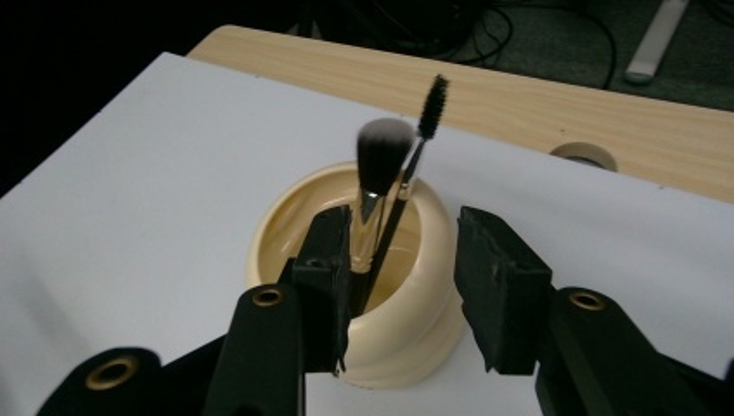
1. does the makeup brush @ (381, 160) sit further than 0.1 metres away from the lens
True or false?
true
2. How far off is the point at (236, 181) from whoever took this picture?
0.354 metres
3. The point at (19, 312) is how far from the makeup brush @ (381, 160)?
0.390 metres
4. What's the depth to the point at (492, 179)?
0.276 metres
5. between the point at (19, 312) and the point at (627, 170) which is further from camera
the point at (19, 312)
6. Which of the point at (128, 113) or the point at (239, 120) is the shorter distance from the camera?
the point at (239, 120)
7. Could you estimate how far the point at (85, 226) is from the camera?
0.383 metres
